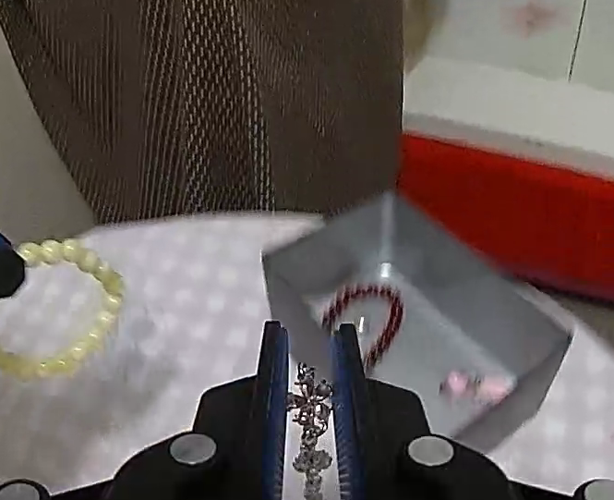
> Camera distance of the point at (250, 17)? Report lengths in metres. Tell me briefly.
The point at (250, 17) has a depth from the camera of 0.643 metres.
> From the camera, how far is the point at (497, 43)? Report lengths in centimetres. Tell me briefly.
The depth of the point at (497, 43) is 123.8 centimetres.
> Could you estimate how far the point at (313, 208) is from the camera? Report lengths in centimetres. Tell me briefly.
Seen from the camera, the point at (313, 208) lies at a depth of 88.9 centimetres.
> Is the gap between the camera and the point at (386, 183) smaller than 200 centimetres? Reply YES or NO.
YES
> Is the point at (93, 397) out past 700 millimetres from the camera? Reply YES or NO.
NO
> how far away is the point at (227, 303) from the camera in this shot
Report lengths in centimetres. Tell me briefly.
The distance between the lens and the point at (227, 303) is 37.0 centimetres.
